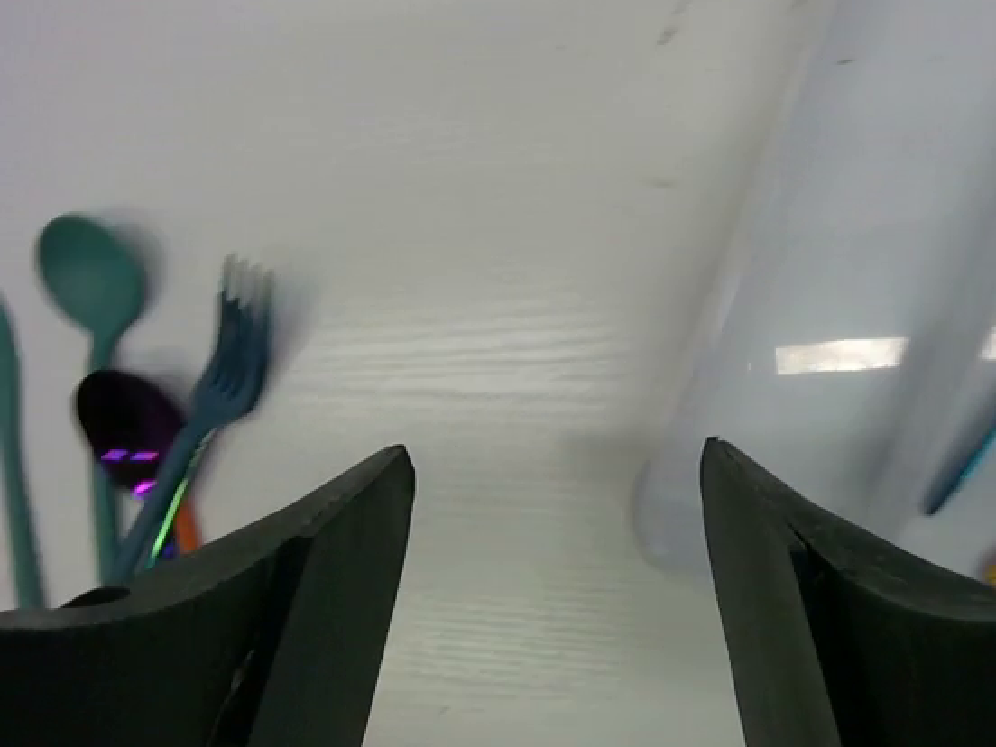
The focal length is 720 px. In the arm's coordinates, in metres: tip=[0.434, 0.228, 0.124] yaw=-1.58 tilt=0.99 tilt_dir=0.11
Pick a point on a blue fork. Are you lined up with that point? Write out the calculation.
Blue fork: at (230, 388)
Where the gripper would land if it went straight down: (617, 453)
Offset right in the picture ≈ -0.141 m
Offset up in the picture ≈ 0.024 m
Picture right, in the arm's axes = (cos(yaw), sin(yaw)) = (cos(-1.58), sin(-1.58)) = (-0.009, -1.000)
Picture up, in the arm's axes = (-sin(yaw), cos(yaw)) = (1.000, -0.009)
Move = offset right × picture right + offset up × picture up = -0.141 × (-0.009, -1.000) + 0.024 × (1.000, -0.009) = (0.025, 0.141) m
New position = tip + move = (0.434, 0.228) + (0.025, 0.141) = (0.459, 0.369) m
Length of the move = √(0.025² + 0.141²) = 0.143 m
Lined up (within 0.02 m)? 0.143 ≥ 0.02, so no
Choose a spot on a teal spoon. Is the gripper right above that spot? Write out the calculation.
Teal spoon: at (94, 276)
Where the gripper would land if it went straight down: (617, 453)
Offset right in the picture ≈ -0.197 m
Offset up in the picture ≈ 0.067 m
Picture right, in the arm's axes = (cos(yaw), sin(yaw)) = (cos(-1.58), sin(-1.58)) = (-0.009, -1.000)
Picture up, in the arm's axes = (-sin(yaw), cos(yaw)) = (1.000, -0.009)
Move = offset right × picture right + offset up × picture up = -0.197 × (-0.009, -1.000) + 0.067 × (1.000, -0.009) = (0.069, 0.196) m
New position = tip + move = (0.434, 0.228) + (0.069, 0.196) = (0.503, 0.424) m
Length of the move = √(0.069² + 0.196²) = 0.208 m
Lined up (within 0.02 m)? 0.208 ≥ 0.02, so no
